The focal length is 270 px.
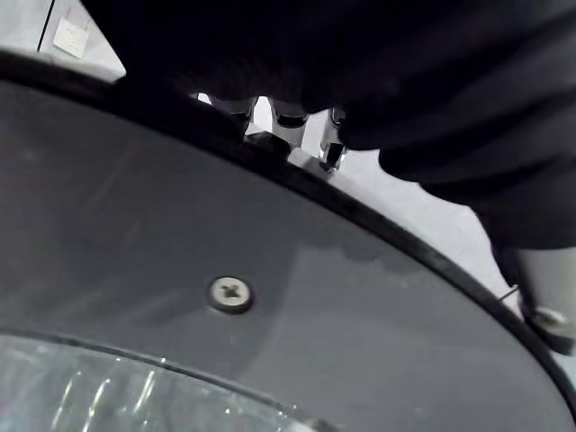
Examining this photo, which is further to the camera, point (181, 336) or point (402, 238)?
point (181, 336)

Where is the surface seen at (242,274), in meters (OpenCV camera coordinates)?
(-0.013, 0.012, 0.066)

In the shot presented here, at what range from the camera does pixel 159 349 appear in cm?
9.3

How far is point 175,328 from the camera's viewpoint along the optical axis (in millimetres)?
84

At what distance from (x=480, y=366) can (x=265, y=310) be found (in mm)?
56

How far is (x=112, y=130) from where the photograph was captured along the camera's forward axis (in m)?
0.048

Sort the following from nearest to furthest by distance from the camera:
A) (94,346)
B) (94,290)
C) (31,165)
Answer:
(31,165) < (94,290) < (94,346)

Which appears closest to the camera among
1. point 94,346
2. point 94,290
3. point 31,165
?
point 31,165

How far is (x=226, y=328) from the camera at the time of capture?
7.9 cm

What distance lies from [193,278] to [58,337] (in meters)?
0.074

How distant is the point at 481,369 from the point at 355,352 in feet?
0.102

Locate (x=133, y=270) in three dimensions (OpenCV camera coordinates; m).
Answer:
(-0.042, 0.012, 0.072)

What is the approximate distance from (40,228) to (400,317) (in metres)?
0.089

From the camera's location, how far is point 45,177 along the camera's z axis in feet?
0.183

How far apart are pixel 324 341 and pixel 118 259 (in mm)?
58

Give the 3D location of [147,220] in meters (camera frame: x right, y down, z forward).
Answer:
(-0.033, -0.001, 0.060)

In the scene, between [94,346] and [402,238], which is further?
[94,346]

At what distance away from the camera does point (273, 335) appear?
7.6 centimetres

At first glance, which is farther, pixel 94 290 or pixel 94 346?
pixel 94 346

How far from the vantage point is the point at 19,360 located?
121mm

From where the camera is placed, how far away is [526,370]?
0.067 metres

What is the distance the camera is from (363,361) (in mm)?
76
